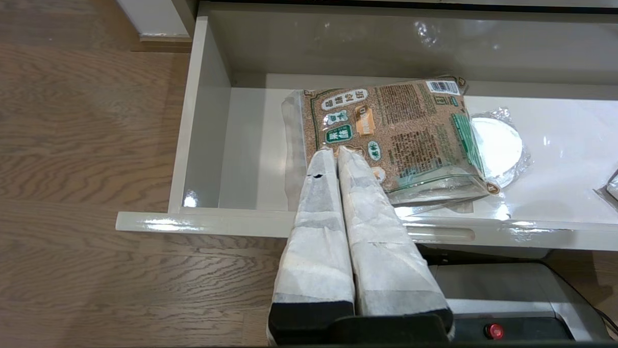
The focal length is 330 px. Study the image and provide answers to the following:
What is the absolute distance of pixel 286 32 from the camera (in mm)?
477

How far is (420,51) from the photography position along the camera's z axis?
20.05 inches

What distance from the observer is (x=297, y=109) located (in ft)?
1.851

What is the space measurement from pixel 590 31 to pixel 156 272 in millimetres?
1004

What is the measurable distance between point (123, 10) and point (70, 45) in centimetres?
30.8

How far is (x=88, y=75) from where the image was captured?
105.6 centimetres

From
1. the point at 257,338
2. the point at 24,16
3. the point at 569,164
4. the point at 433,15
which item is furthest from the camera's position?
the point at 24,16

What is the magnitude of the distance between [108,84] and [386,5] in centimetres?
96.3

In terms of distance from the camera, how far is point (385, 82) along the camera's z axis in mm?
581

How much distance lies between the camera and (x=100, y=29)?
110.8 cm

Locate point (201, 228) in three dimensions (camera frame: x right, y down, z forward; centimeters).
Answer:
(-11.5, 5.8, 35.6)

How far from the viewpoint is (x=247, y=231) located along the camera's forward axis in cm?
36.2

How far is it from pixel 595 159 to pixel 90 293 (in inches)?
45.31

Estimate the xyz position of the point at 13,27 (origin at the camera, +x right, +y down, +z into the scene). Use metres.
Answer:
(-1.007, -0.496, 1.119)

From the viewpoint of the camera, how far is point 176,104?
101.0 cm

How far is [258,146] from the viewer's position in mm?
559

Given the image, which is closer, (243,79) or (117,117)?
(243,79)

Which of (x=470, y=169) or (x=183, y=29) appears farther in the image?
(x=183, y=29)

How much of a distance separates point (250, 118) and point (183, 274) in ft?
1.730

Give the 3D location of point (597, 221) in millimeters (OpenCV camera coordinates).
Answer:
(447, 73, 514)

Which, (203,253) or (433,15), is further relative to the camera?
(203,253)

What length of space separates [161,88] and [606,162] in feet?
3.601

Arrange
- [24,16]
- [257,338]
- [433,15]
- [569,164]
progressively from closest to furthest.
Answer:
[433,15], [569,164], [257,338], [24,16]
